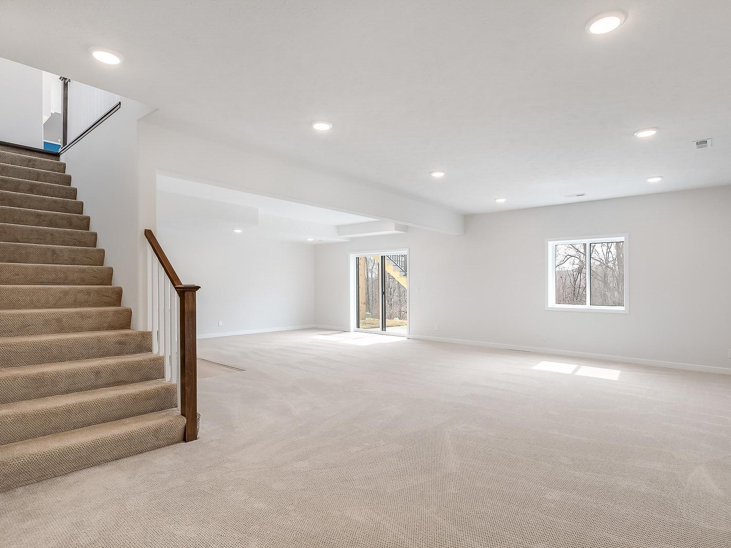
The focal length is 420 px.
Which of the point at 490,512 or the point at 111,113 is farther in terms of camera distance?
the point at 111,113

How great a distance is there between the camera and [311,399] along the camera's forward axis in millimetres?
4196

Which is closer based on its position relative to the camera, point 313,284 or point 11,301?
point 11,301

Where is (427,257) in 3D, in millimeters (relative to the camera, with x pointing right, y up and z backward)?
(1263, 332, -8513)

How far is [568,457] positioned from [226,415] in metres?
2.74

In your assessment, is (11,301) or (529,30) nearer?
(529,30)

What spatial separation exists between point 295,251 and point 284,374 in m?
5.67

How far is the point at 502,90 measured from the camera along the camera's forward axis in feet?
9.20

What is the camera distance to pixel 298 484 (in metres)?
2.44

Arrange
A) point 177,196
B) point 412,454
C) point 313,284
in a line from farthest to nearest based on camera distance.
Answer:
point 313,284
point 177,196
point 412,454

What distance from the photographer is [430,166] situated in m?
4.61

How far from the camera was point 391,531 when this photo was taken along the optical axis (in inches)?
78.0

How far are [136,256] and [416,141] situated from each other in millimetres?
2622

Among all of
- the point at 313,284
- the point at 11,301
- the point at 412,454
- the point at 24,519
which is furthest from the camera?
the point at 313,284

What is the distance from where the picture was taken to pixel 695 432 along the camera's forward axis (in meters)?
3.27

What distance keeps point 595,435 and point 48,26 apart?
436 cm

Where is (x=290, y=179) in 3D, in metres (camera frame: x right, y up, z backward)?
(-0.82, 1.04, -4.66)

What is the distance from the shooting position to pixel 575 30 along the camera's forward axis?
2.12m

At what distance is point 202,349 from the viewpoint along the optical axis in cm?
733

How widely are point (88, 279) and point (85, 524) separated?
2.50m

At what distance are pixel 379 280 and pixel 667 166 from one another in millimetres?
6434

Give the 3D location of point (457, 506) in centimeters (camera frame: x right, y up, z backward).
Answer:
(48, -121, -219)

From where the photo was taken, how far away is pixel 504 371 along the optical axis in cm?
543
